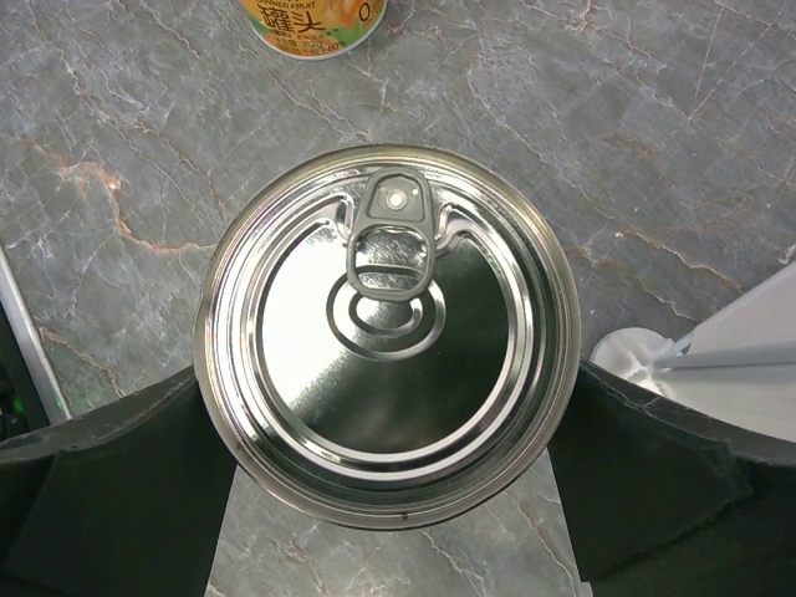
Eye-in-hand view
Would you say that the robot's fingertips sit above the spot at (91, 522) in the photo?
Yes.
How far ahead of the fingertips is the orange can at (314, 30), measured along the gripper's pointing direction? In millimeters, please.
156 mm.
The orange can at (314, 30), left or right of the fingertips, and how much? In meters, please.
Left: 0.036 m.
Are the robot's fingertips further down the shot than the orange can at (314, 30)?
Yes.
